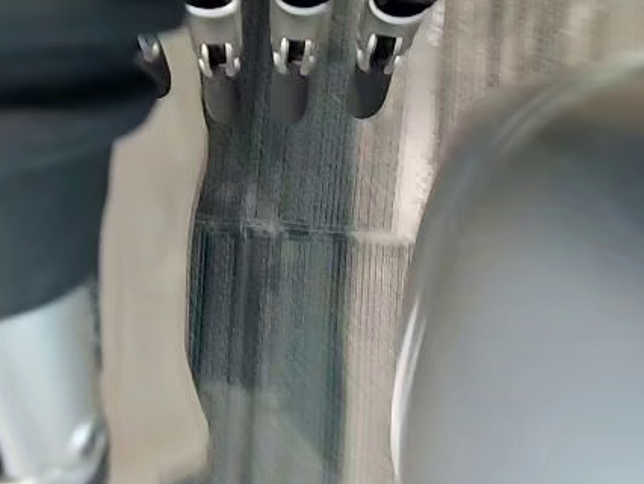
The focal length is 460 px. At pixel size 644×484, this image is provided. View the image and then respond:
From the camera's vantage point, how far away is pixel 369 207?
541mm

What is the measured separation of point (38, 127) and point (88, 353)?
0.122 feet

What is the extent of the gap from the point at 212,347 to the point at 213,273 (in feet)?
0.343

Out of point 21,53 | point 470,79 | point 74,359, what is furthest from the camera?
point 470,79

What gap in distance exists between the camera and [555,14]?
48.0 centimetres

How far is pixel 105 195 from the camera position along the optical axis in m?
0.061

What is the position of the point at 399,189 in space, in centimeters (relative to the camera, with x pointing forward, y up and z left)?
(52.8, 5.9, -8.6)

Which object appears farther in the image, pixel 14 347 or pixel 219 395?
pixel 219 395

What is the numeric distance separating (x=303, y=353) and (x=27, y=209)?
537 millimetres

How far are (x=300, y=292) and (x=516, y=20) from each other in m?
0.375

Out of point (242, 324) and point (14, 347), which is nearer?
point (14, 347)

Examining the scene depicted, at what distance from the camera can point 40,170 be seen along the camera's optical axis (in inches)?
1.97

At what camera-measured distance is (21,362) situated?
2.36 inches

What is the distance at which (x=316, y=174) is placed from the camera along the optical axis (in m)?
0.564

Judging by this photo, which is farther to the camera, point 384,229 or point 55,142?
point 384,229

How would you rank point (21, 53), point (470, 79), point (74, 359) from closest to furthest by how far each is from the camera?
1. point (21, 53)
2. point (74, 359)
3. point (470, 79)

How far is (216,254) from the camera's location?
62.8cm

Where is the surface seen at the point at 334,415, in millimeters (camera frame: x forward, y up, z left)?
(557, -205, -13)

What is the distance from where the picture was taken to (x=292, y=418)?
57.8 centimetres

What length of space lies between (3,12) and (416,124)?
1.681 ft

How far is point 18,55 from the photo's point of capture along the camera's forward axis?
43 mm

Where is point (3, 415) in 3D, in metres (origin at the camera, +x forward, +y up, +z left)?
(0.062, -0.026, 0.046)
